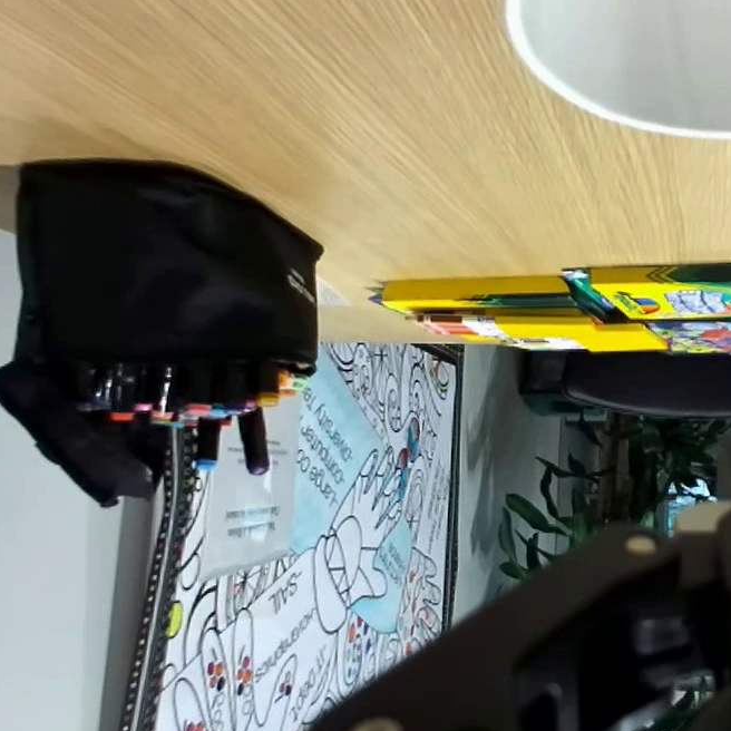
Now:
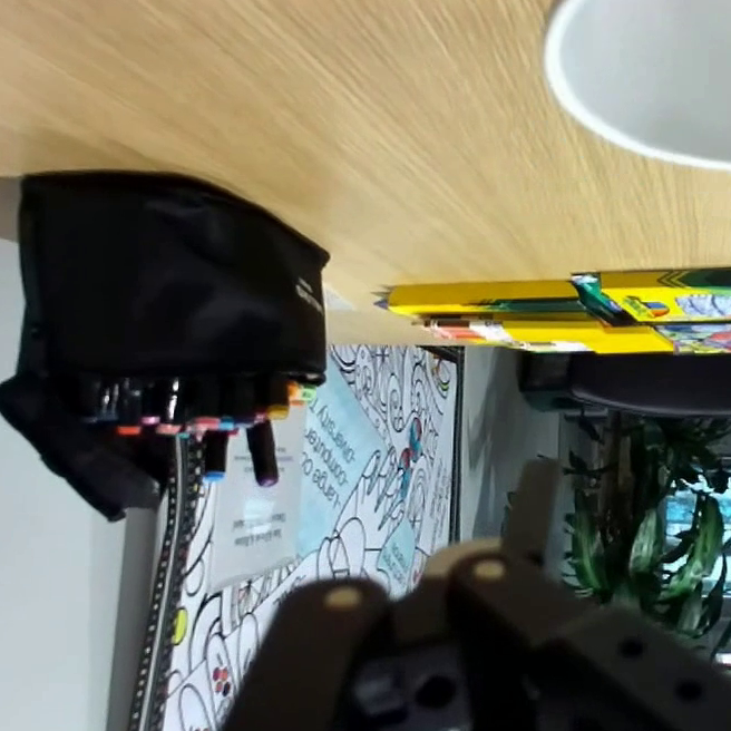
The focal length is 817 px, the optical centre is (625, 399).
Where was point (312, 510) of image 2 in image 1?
[308, 507]
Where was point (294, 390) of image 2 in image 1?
[285, 379]
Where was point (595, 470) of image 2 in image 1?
[594, 474]
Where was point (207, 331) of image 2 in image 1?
[200, 318]
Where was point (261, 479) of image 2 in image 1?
[252, 468]
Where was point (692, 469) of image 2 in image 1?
[691, 473]
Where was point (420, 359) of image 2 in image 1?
[419, 360]
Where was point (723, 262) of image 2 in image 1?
[711, 258]
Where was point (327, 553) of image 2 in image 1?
[323, 550]
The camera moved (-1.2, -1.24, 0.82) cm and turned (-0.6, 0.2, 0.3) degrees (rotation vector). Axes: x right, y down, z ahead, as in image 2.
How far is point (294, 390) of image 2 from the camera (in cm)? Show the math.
Match in image 1: (285, 379)
Lens distortion: small
With the camera's turn undone = (285, 379) rotated by (0.6, -0.2, -0.3) degrees = (281, 372)
Parallax in y = 372 - 390 = -18 px
Pixels from centre = 372 - 399 = -27 px
Depth = (focal length · move down - pixels from centre · move ahead) / parallax = (817 · (-1.24) - (-27) · 0.82) / (-18) = (-1013.08 - (-22.14)) / (-18) = -990.94 / (-18) = 55.1 cm
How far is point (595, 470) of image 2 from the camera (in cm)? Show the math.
Match in image 1: (594, 474)
Lens distortion: small
With the camera's turn undone = (594, 474) rotated by (0.6, -0.2, -0.3) degrees = (592, 466)
Parallax in y = 466 - 470 = -4 px, too small to triangulate
Estimated depth ≈ 245.0 cm
